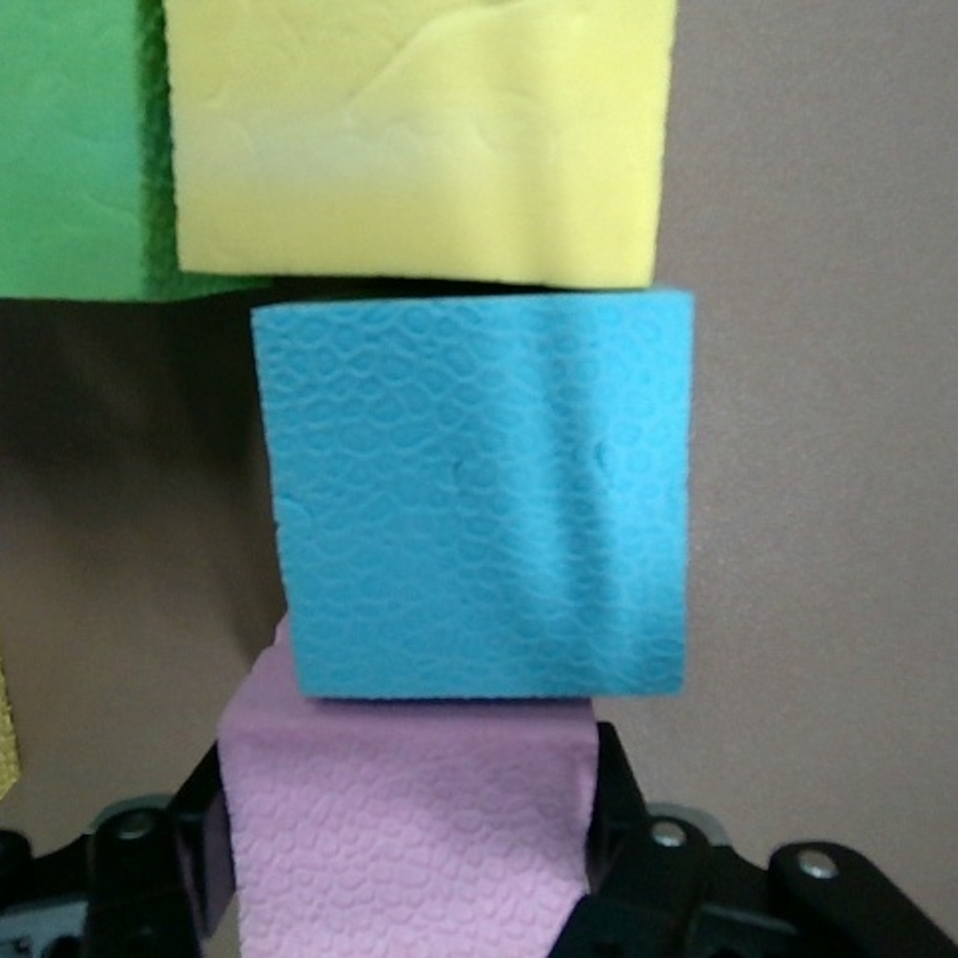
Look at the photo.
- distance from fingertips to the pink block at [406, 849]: 40 millimeters.
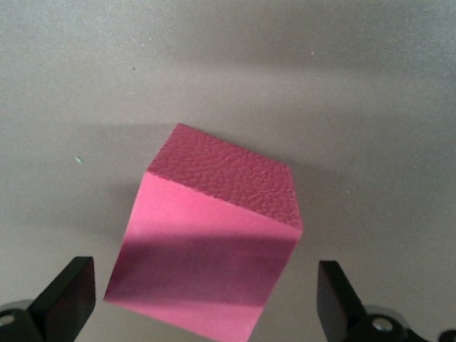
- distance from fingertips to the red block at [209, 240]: 36 millimeters.
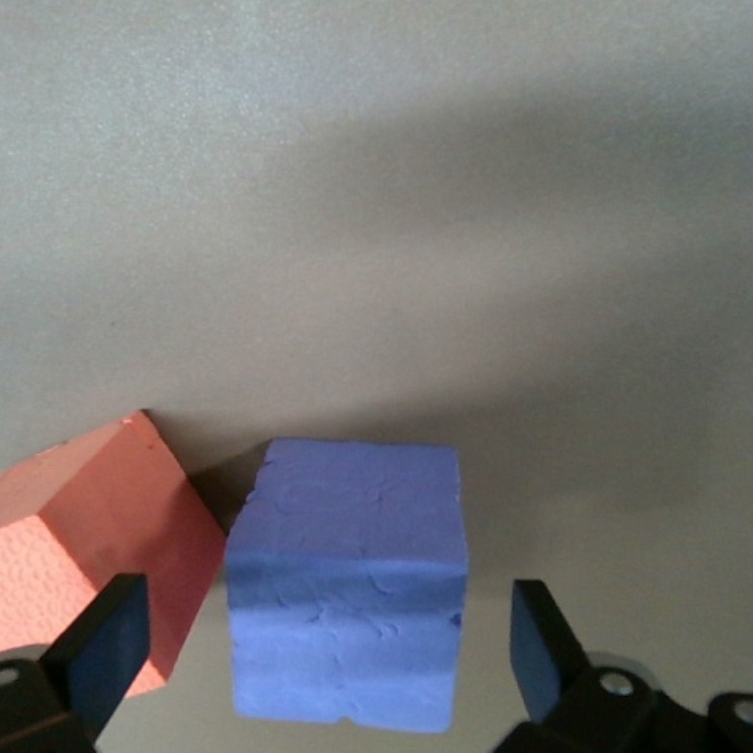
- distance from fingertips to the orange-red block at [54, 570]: 70 millimeters.
